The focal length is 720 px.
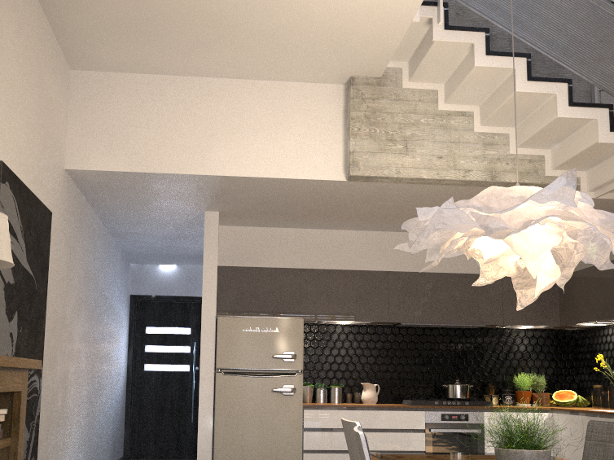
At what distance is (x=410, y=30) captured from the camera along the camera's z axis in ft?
18.0

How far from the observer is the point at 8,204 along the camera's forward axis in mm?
4046

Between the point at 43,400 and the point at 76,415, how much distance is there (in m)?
1.34

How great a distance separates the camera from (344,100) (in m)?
6.08

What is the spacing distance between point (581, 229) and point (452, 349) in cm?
474

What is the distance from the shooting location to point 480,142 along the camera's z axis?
5952mm

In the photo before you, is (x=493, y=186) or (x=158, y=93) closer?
(x=493, y=186)

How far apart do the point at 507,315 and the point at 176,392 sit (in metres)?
4.86

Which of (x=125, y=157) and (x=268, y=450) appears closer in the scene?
(x=125, y=157)

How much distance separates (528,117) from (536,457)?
3.37 meters

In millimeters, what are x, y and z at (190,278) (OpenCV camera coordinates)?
(-1669, 697, 10224)

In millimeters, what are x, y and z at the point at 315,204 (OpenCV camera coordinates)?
(78, -231, 6719)

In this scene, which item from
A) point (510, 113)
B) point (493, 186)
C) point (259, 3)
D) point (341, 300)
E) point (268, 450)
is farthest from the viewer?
point (341, 300)

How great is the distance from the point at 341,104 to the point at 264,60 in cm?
78

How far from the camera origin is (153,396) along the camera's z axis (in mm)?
9934

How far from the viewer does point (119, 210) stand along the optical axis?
700cm

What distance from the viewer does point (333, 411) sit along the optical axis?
6.79 metres

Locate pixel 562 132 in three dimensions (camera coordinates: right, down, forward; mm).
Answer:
(1928, -733, 5597)

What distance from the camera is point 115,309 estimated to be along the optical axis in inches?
339

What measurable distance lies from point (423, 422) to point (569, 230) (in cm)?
394

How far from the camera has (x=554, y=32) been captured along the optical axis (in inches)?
205

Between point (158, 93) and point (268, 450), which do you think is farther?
point (268, 450)

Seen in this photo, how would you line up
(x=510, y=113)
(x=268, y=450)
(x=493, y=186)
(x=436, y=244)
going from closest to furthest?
(x=493, y=186) < (x=436, y=244) < (x=510, y=113) < (x=268, y=450)
